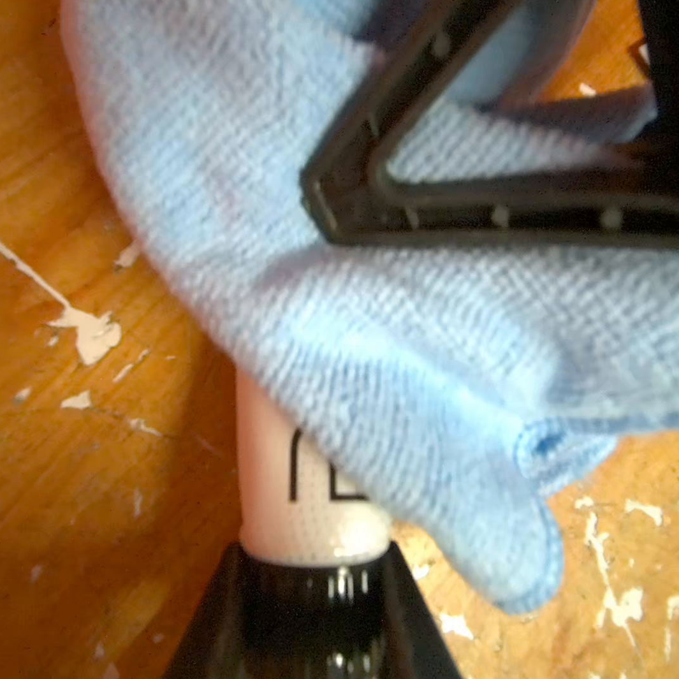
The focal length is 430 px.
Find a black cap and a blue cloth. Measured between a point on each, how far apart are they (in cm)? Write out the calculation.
Black cap: pixel (314, 611), depth ≈ 7.5 cm
Blue cloth: pixel (467, 370), depth ≈ 8.1 cm
Offset across the image ≈ 4.8 cm
Depth offset = 8.1 - 7.5 = 0.6 cm
Straight-line distance = sqrt(offset across the image^2 + depth offset^2) = sqrt(4.8^2 + 0.6^2) = 4.8 cm
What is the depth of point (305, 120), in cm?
7.4
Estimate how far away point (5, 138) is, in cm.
9.5
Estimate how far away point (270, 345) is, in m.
0.08
